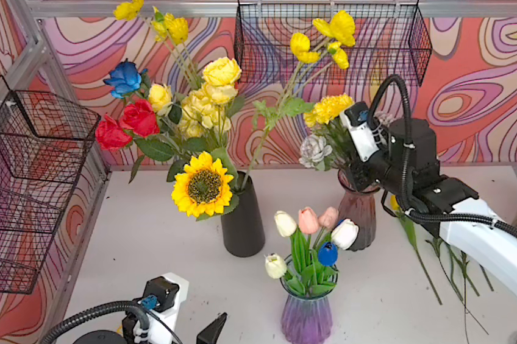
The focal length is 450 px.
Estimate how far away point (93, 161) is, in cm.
120.9
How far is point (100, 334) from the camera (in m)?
0.46
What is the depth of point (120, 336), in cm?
46.4
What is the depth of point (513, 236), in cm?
55.1
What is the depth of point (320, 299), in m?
0.73
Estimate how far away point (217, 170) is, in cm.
66.4
